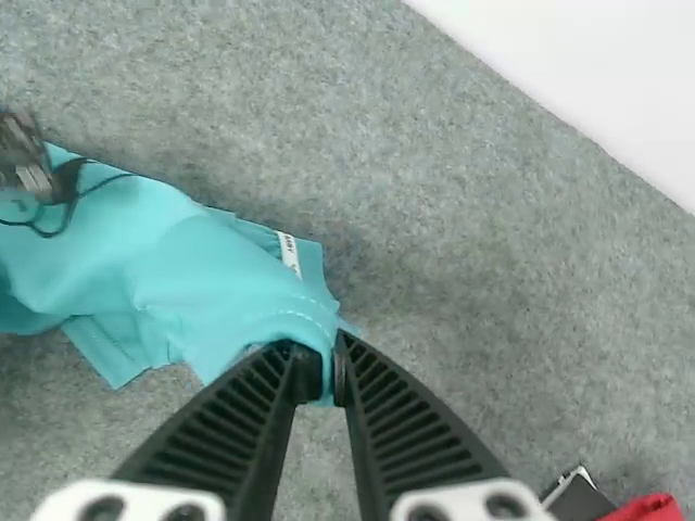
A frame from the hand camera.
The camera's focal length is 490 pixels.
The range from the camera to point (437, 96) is 36.0 cm.
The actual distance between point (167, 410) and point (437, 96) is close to 27.8 cm.
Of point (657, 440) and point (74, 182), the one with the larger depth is point (657, 440).
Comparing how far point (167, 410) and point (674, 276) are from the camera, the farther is point (674, 276).
